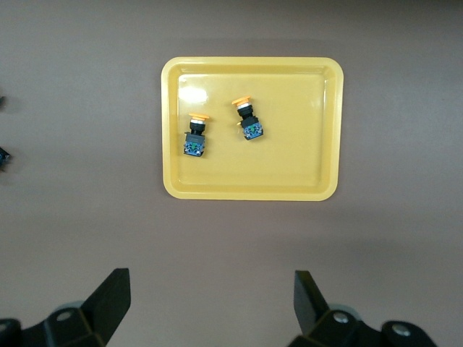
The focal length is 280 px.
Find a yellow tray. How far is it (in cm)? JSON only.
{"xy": [253, 189], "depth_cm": 56.0}
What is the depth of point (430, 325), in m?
0.589
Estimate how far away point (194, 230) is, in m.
0.580
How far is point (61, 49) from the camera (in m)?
0.542
